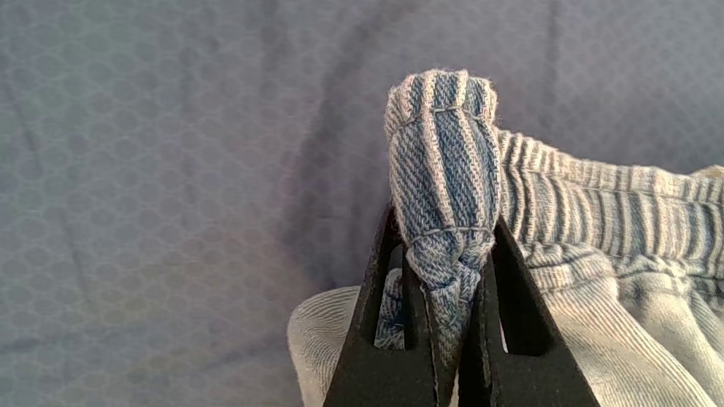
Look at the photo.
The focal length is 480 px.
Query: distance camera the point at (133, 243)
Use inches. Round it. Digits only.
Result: 7
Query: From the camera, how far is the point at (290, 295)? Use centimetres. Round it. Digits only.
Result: 19
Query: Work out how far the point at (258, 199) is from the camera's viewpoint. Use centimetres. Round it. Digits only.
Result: 18
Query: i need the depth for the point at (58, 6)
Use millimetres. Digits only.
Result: 170
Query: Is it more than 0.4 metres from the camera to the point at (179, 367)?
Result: No
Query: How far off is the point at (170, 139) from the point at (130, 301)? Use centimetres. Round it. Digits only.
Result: 6
